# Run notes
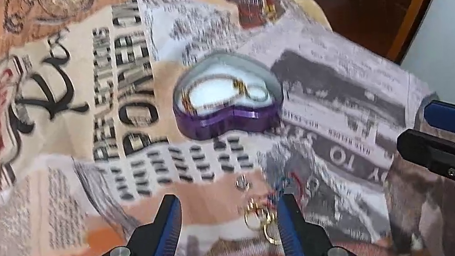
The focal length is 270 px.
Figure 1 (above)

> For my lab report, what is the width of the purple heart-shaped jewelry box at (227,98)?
Around 100 mm.
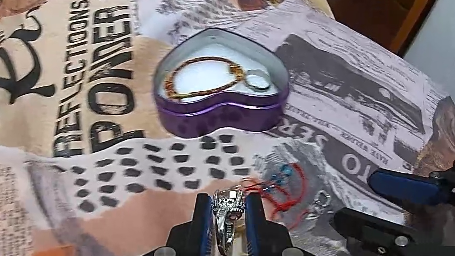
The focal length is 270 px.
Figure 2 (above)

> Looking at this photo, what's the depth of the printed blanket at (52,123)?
Around 176 mm.
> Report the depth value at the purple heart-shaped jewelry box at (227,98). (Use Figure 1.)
Around 249 mm.
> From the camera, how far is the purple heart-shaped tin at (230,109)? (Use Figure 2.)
Around 189 mm.
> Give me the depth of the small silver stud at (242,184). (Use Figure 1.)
Around 216 mm.
